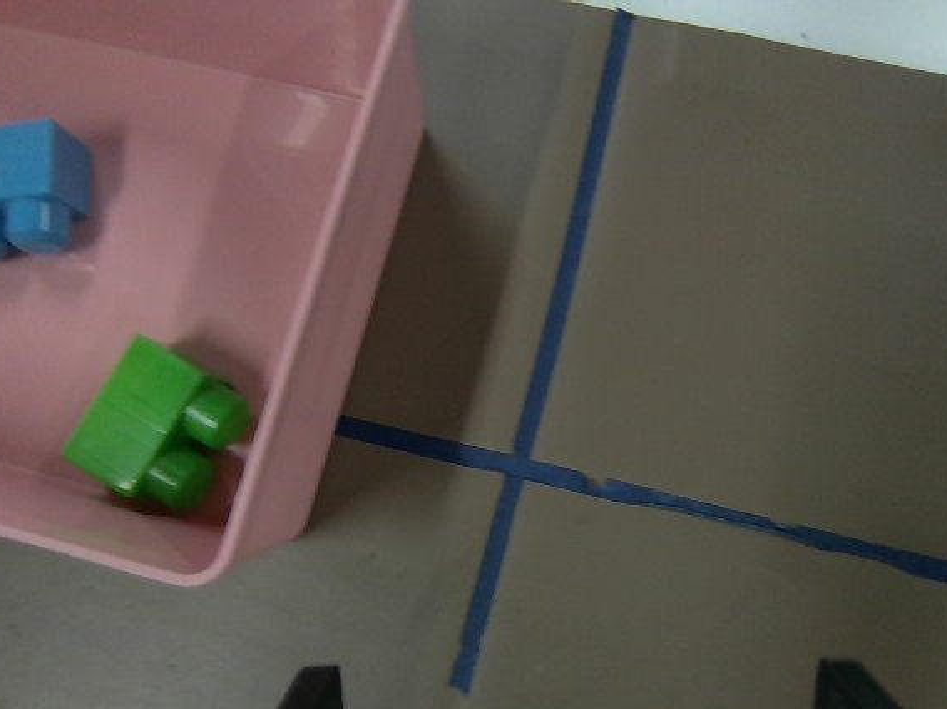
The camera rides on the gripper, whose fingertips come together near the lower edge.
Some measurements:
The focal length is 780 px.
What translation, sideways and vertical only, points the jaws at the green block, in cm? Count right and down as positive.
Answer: [-17.4, -2.3]
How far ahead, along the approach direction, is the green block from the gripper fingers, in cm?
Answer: 18.3
